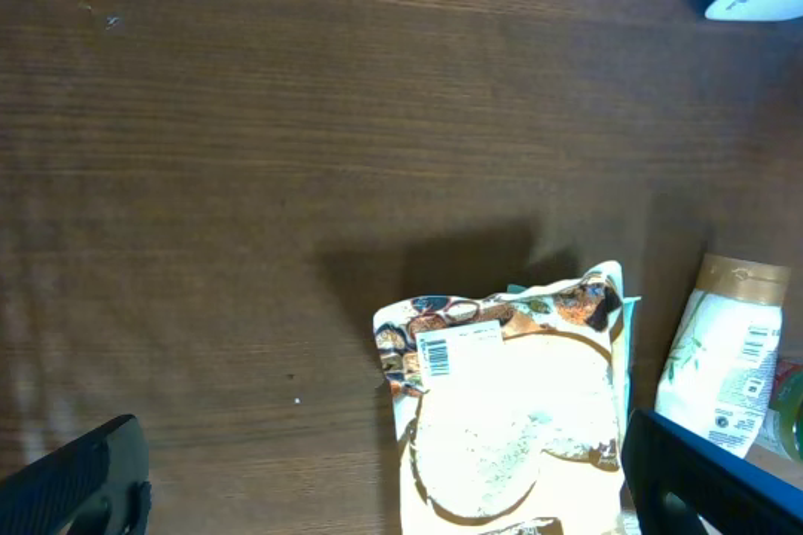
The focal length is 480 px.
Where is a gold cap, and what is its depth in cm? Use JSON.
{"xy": [745, 281], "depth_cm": 30.4}
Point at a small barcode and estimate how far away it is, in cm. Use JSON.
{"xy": [437, 354], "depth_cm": 28.0}
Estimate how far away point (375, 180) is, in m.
0.30
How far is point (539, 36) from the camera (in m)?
0.31
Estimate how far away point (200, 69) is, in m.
0.28
